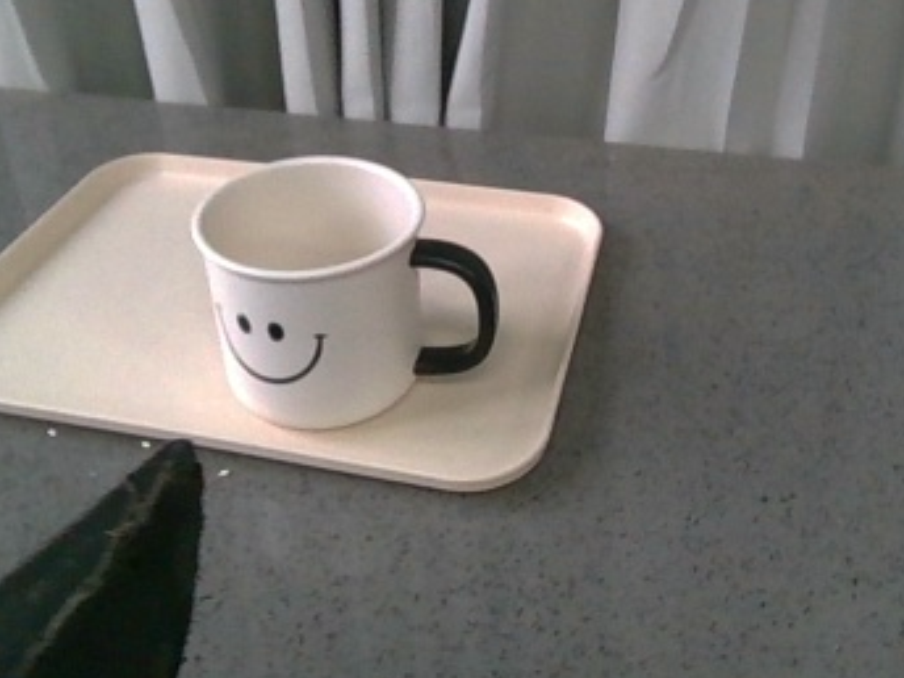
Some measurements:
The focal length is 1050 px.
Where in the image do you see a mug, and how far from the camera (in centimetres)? (311, 293), 39 cm
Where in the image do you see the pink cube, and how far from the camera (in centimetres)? I can't answer that: there isn't a pink cube in the photo.
